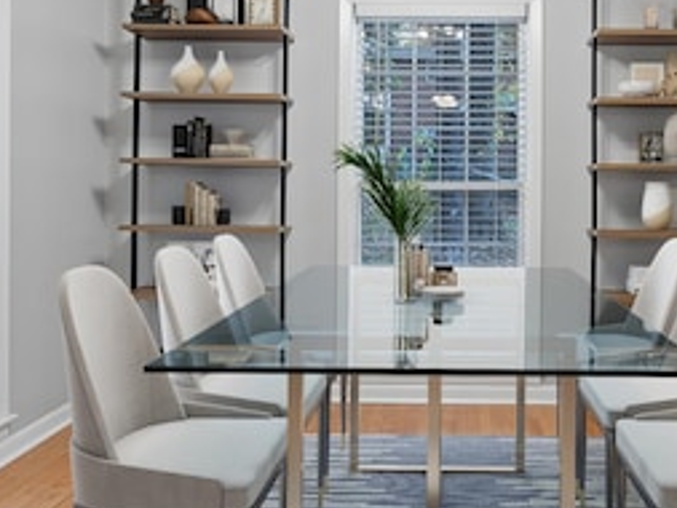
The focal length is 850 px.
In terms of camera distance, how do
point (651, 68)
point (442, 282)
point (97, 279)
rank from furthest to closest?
point (651, 68)
point (442, 282)
point (97, 279)

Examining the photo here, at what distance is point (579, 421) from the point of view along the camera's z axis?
2.98 metres

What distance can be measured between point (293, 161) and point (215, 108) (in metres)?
0.51

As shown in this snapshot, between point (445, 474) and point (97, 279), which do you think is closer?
point (97, 279)

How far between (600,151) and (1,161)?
2853 millimetres

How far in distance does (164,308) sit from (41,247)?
5.38 feet

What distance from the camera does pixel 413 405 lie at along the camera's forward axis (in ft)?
14.9

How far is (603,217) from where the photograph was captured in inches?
174

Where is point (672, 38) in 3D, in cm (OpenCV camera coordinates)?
(169, -108, 406)

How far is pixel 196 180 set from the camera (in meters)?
4.69

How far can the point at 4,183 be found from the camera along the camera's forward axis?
3.66 m

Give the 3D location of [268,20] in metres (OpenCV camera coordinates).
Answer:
(-0.34, -1.22, 4.44)

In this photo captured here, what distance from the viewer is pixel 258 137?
464 cm

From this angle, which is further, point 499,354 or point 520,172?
point 520,172

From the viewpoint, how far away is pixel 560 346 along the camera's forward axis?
189 cm

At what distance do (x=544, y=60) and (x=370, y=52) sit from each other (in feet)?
3.12

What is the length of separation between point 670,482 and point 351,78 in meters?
3.14

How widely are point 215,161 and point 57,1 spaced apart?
1.03m

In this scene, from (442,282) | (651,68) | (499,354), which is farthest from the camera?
(651,68)

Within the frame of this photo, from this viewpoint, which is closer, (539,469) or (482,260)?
(539,469)

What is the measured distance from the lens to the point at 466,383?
15.4 ft

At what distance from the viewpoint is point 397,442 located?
12.7 feet

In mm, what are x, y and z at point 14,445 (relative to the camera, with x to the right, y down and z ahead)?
(-1331, 789, 3862)
